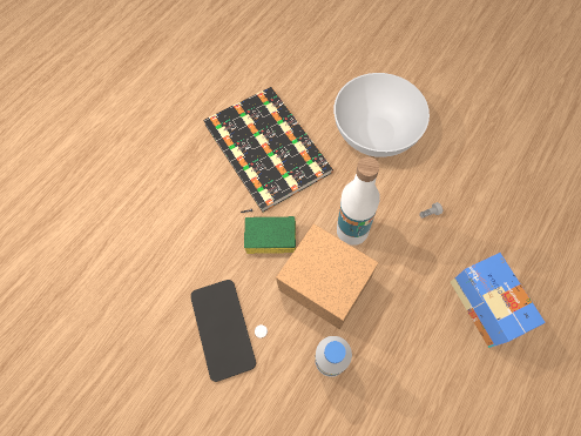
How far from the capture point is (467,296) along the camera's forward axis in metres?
0.70

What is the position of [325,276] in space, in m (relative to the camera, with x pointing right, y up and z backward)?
(0.056, -0.092, -0.670)

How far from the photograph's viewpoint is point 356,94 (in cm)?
86.8

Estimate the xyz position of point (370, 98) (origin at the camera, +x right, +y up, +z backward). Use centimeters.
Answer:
(16.5, 24.6, -88.0)

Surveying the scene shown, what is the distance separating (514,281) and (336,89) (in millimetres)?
526

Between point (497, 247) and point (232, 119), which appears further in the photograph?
point (232, 119)

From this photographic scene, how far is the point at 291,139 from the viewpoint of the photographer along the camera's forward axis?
2.810 ft

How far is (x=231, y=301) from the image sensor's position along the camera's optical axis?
2.427 ft

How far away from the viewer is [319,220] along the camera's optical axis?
0.80 m

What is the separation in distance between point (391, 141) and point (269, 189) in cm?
26.8

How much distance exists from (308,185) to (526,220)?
1.382 feet

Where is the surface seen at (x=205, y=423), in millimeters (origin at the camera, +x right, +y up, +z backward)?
(-131, -321, -672)

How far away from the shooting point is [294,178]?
0.82 metres

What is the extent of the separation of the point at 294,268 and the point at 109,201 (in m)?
0.39

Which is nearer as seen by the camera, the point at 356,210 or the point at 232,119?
the point at 356,210

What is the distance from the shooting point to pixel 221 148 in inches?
34.34

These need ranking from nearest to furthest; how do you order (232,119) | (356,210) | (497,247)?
(356,210) < (497,247) < (232,119)

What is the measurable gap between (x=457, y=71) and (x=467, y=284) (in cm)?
50.6

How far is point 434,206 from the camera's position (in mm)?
785

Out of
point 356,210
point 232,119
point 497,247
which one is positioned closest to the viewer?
point 356,210

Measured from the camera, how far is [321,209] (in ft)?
2.66

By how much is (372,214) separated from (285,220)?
0.557ft
